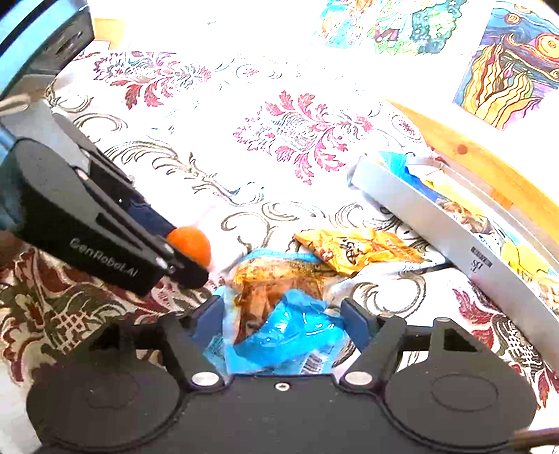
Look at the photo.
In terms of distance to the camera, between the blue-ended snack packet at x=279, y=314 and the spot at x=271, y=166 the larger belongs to the spot at x=271, y=166.
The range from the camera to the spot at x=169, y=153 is two hundred thirty-five millimetres.
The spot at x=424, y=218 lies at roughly two hundred twenty-one millimetres from the camera.
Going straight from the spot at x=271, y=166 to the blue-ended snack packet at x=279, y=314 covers one hundred eighty-seven millimetres.
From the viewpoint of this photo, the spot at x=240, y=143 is two hundred eighty-eight millimetres away.
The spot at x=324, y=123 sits three hundred thirty-one millimetres from the camera.
